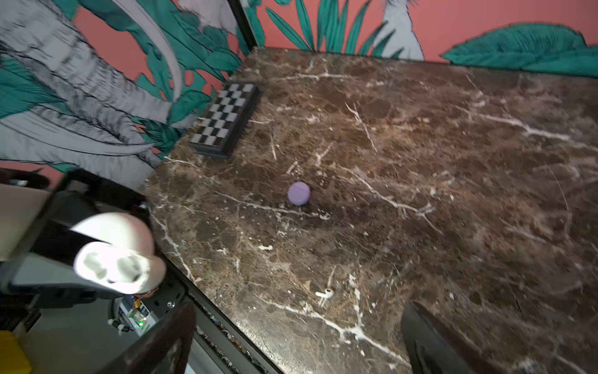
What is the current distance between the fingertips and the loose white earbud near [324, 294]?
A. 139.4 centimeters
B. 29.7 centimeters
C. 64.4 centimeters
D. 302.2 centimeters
B
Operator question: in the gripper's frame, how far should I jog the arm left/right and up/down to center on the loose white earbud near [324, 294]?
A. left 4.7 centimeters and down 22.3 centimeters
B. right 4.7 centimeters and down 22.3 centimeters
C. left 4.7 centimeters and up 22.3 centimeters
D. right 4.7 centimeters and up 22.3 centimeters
B
